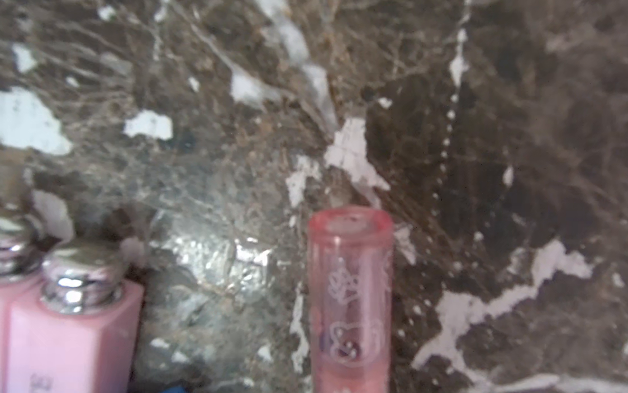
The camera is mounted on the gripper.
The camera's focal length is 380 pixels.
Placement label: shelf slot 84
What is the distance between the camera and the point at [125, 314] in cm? Around 9.5cm.
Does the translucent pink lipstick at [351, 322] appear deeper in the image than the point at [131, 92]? no
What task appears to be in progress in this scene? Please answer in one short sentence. The camera appears to be approaching small cosmetic-like items on a marbled surface, possibly to pick one up.
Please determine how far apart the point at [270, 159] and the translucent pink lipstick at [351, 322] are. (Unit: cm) My estimate is 4.1cm.
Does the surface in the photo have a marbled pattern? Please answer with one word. Yes
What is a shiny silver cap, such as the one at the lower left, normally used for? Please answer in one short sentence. It is normally used to close the container beneath it.
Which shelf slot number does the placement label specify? Slot 84
